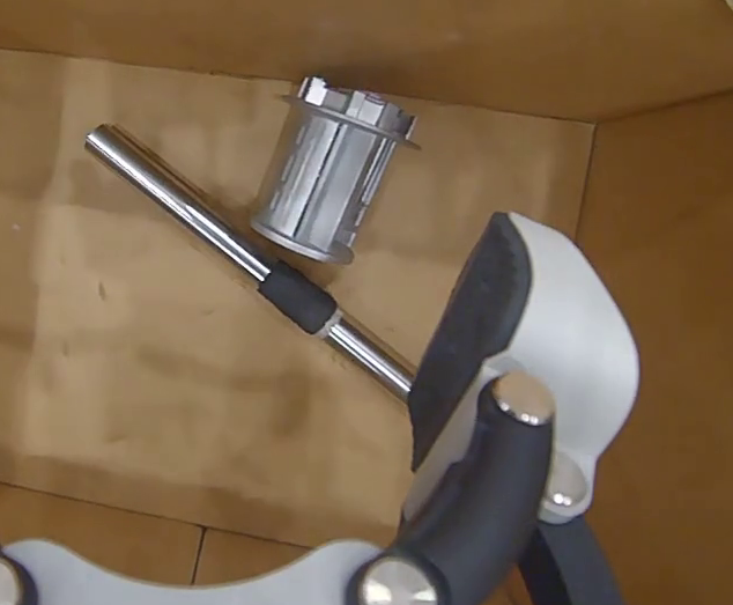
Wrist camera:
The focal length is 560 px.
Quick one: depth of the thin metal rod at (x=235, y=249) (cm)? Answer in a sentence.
It's 24.5 centimetres away.
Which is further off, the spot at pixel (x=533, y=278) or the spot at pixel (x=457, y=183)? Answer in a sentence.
It's the spot at pixel (x=457, y=183).
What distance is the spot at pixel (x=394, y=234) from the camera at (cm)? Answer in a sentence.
That's 26.6 centimetres.
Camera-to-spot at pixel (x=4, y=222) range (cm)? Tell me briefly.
Roughly 23.5 centimetres from the viewpoint.
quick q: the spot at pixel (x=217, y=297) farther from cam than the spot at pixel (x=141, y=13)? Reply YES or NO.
YES.
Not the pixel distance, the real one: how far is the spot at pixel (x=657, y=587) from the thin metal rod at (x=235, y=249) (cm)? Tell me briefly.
18.5 centimetres or so.
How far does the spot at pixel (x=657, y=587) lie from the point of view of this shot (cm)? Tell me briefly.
Approximately 21.7 centimetres.
